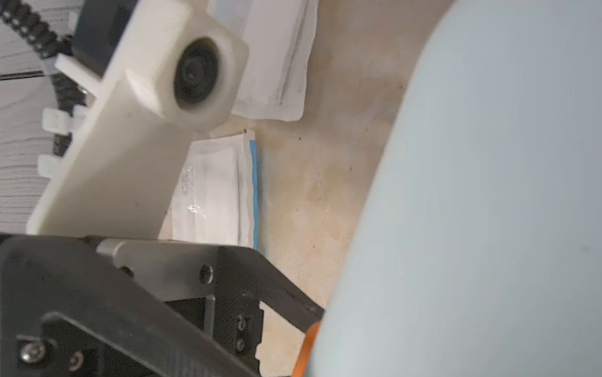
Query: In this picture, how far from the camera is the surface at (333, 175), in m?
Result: About 0.286m
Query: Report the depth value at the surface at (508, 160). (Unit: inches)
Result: About 2.5in
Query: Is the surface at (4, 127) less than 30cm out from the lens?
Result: No
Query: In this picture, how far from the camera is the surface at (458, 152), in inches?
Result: About 2.7in
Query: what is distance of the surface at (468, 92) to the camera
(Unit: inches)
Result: About 2.8in
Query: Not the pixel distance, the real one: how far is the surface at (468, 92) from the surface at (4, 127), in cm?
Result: About 66.8cm
